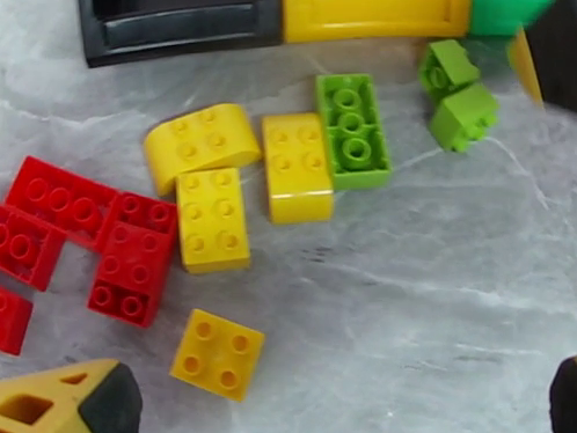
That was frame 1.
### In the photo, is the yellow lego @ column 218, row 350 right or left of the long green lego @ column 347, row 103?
Left

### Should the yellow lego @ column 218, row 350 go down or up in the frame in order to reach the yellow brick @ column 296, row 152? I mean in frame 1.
Up

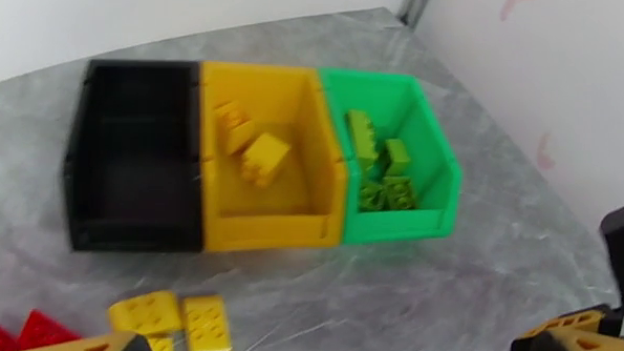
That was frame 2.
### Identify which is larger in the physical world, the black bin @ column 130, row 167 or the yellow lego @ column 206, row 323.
The black bin

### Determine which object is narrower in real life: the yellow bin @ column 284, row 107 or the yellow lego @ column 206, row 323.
The yellow lego

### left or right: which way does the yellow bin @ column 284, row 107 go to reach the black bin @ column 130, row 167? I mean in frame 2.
Left

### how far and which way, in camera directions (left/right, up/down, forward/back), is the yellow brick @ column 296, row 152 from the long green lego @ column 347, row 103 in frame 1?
Left 26 mm; down 28 mm; back 26 mm

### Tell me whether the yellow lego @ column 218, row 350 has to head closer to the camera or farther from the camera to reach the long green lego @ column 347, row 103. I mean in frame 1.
Farther

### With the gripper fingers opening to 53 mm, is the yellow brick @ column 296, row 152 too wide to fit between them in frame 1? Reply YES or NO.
NO

